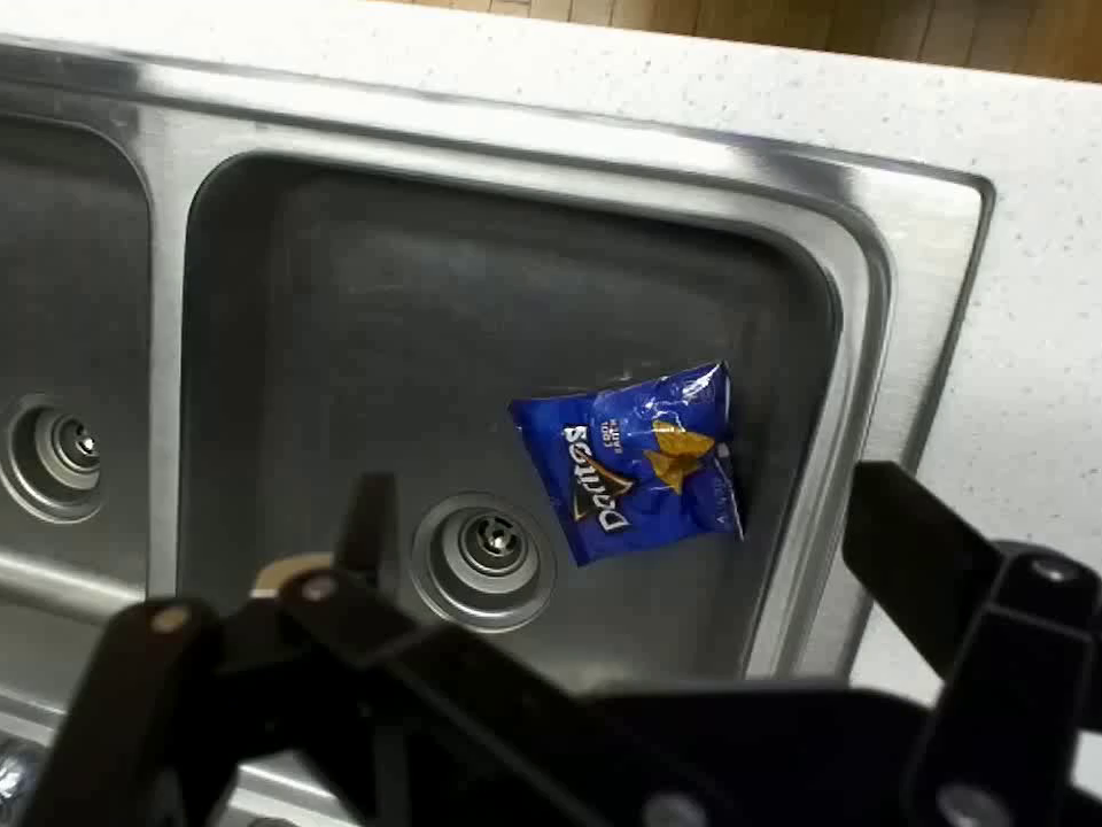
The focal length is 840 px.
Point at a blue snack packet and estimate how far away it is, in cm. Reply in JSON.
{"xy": [631, 464], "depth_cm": 54.2}
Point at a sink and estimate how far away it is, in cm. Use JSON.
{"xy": [934, 217], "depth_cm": 38.0}
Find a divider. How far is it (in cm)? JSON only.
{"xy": [164, 379], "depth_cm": 51.2}
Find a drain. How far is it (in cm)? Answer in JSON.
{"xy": [483, 561], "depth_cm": 66.9}
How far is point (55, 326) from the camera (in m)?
0.68
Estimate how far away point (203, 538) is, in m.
0.58
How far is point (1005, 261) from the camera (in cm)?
38.1
